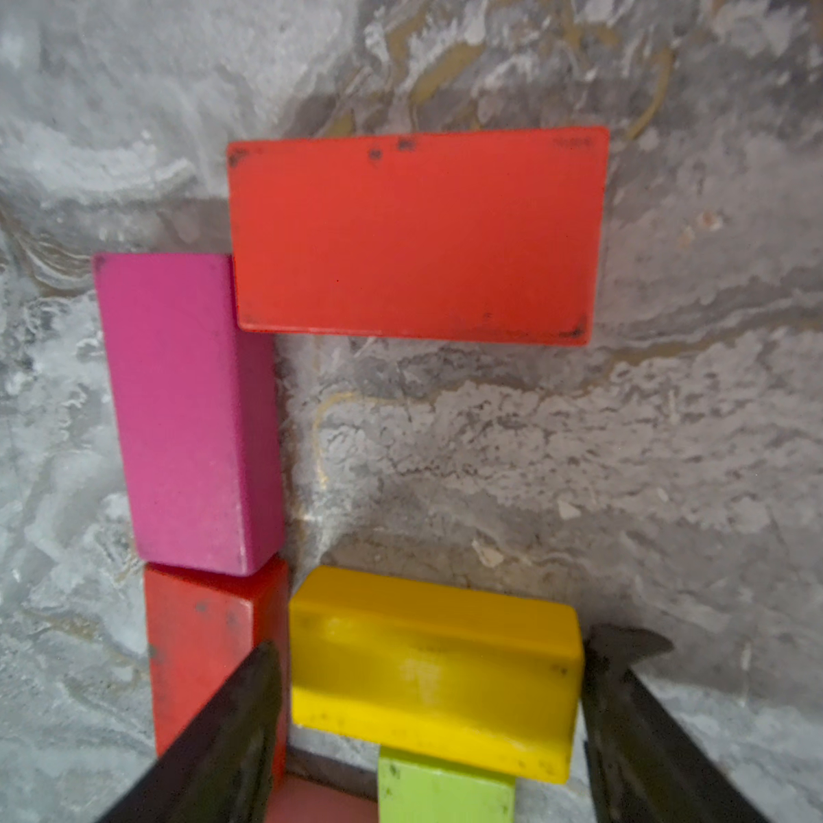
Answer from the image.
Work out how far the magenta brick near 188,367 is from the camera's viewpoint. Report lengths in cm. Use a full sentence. The magenta brick near 188,367 is at a depth of 9 cm.
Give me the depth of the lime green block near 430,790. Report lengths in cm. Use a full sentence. The camera is separated from the lime green block near 430,790 by 10 cm.
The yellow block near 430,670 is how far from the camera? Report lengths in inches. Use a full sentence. Measured from the camera, the yellow block near 430,670 is 3 in away.
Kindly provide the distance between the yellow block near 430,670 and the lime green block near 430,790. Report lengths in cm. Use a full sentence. The distance of the yellow block near 430,670 from the lime green block near 430,790 is about 3 cm.
